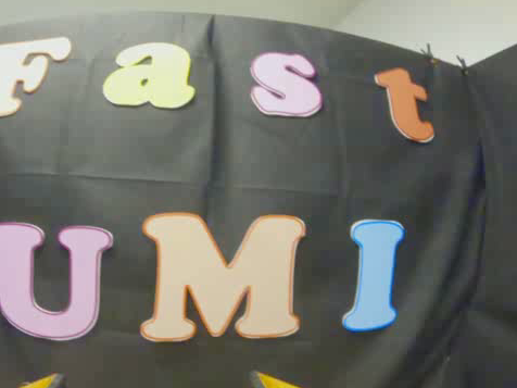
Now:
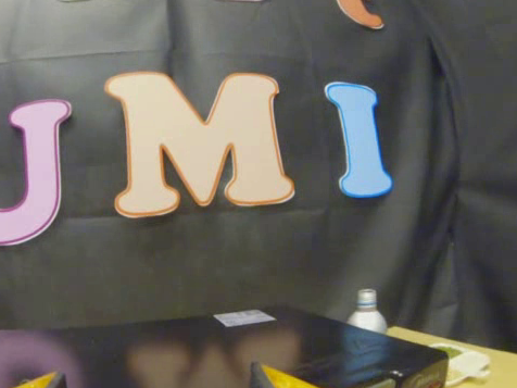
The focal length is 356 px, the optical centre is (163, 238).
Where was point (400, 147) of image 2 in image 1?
[414, 280]
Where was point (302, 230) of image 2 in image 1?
[300, 358]
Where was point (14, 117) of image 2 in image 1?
[62, 237]
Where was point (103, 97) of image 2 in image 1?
[141, 234]
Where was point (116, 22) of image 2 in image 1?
[162, 140]
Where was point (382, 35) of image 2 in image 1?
[429, 149]
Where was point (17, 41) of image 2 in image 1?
[68, 149]
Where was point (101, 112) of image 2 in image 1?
[139, 242]
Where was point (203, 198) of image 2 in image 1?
[216, 330]
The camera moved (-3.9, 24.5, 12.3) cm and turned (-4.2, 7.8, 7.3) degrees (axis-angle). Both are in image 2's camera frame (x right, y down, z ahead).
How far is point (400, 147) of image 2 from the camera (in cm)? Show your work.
Match in image 1: (414, 280)
Lens distortion: too large to triangulate
Depth by eye ~ 71.3 cm
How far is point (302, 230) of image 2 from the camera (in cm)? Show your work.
Match in image 1: (300, 358)
Lens distortion: too large to triangulate
Depth by eye ~ 67.5 cm
